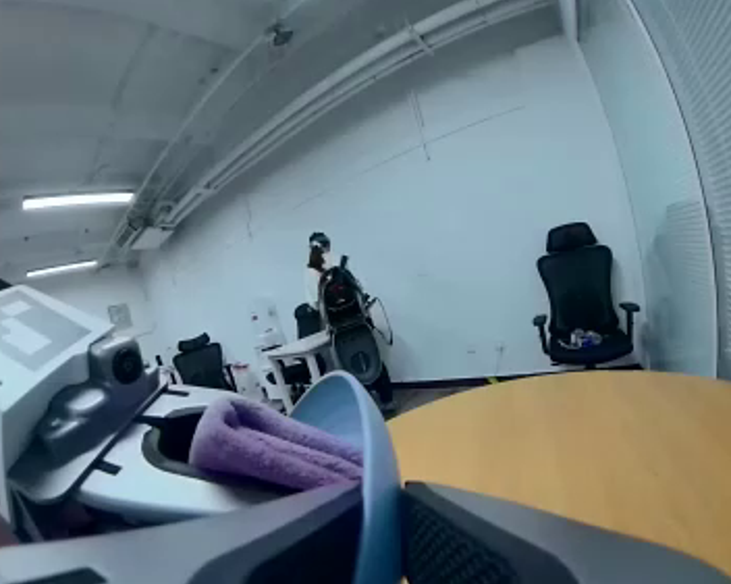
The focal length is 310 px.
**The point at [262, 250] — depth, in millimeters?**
4040 mm.

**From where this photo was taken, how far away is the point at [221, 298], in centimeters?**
Maybe 474.5 cm.

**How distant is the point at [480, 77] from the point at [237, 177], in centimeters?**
Best guess: 326.4 cm.

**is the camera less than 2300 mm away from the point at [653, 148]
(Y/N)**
Y

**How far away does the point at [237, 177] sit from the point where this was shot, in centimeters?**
The camera is 418.8 cm from the point at [237, 177].

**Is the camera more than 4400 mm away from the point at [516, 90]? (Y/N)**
N

